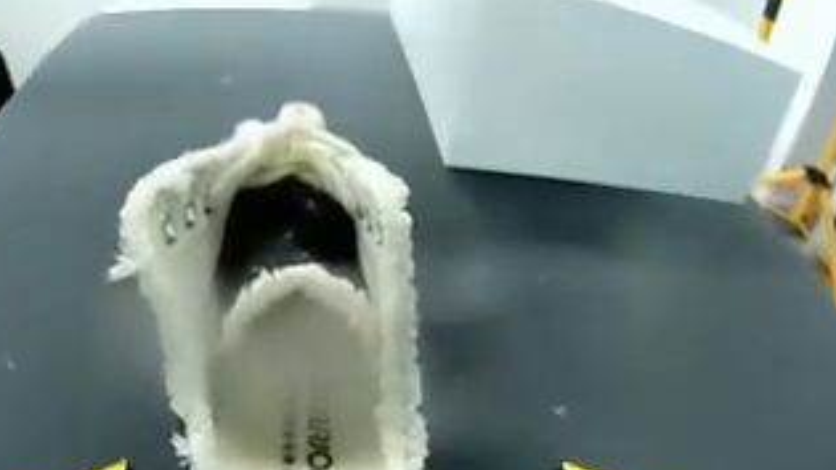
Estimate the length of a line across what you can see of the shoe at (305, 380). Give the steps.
Actual size ≈ 7.5 cm
Edge pixels: (175, 416), (418, 350)
Size in pixels = √((418 - 175)² + (416 - 350)²) = 252 px
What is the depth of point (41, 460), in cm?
19.3
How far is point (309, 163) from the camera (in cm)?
22.9
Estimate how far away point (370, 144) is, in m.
0.402
